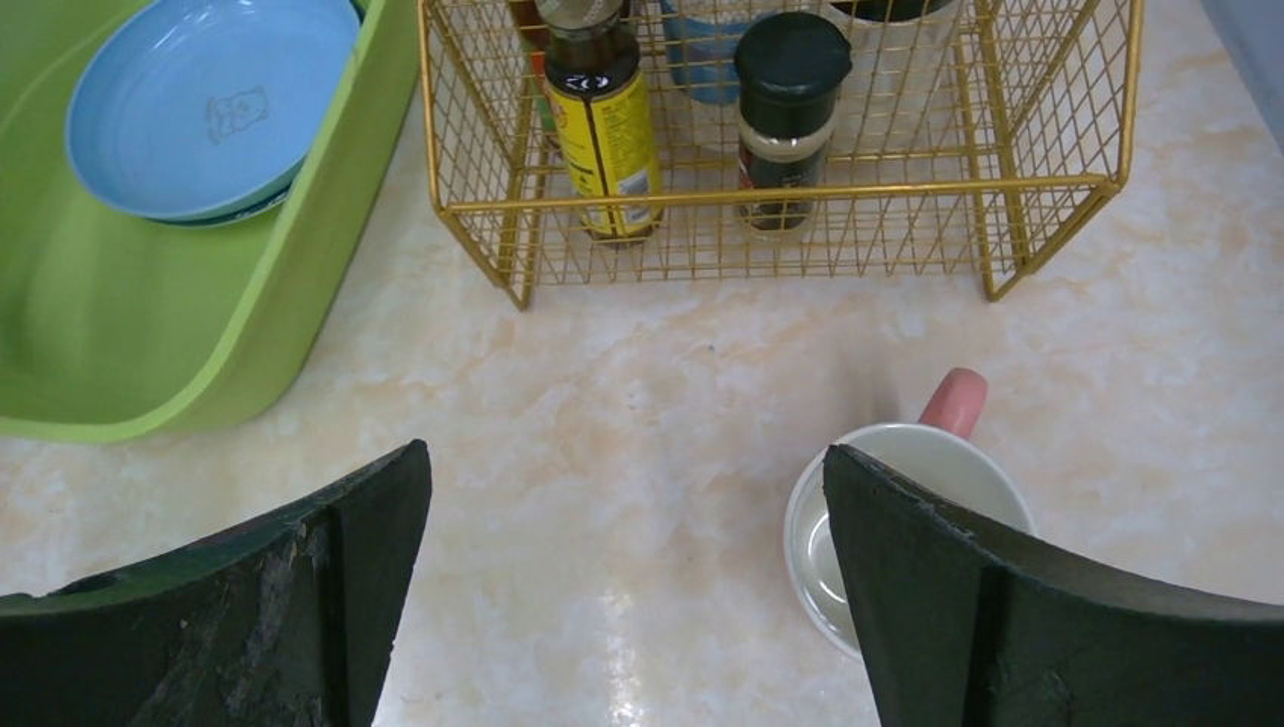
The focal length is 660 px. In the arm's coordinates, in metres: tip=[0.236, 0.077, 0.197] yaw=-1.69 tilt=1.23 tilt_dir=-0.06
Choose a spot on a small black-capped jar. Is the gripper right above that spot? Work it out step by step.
Small black-capped jar: at (791, 52)
Spot straight below the gripper: (691, 543)
Gap right in the image ≈ 0.051 m
Gap up in the image ≈ 0.155 m
Image right, in the arm's axes = (cos(yaw), sin(yaw)) = (cos(-1.69), sin(-1.69)) = (-0.119, -0.993)
Image up, in the arm's axes = (-sin(yaw), cos(yaw)) = (0.993, -0.119)
Move = gap right × image right + gap up × image up = 0.051 × (-0.119, -0.993) + 0.155 × (0.993, -0.119) = (0.148, -0.069) m
Target = tip + move = (0.236, 0.077) + (0.148, -0.069) = (0.384, 0.008) m
Length of the move = √(0.148² + (-0.069)²) = 0.163 m
Lined up (within 0.02 m)? 0.163 ≥ 0.02, so no
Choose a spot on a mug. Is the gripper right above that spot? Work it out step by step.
Mug: at (924, 450)
Spot straight below the gripper: (691, 543)
Gap right in the image ≈ 0.090 m
Gap up in the image ≈ 0.021 m
Image right, in the arm's axes = (cos(yaw), sin(yaw)) = (cos(-1.69), sin(-1.69)) = (-0.119, -0.993)
Image up, in the arm's axes = (-sin(yaw), cos(yaw)) = (0.993, -0.119)
Move = gap right × image right + gap up × image up = 0.090 × (-0.119, -0.993) + 0.021 × (0.993, -0.119) = (0.010, -0.092) m
Target = tip + move = (0.236, 0.077) + (0.010, -0.092) = (0.246, -0.015) m
Length of the move = √(0.010² + (-0.092)²) = 0.093 m
Lined up (within 0.02 m)? 0.093 ≥ 0.02, so no
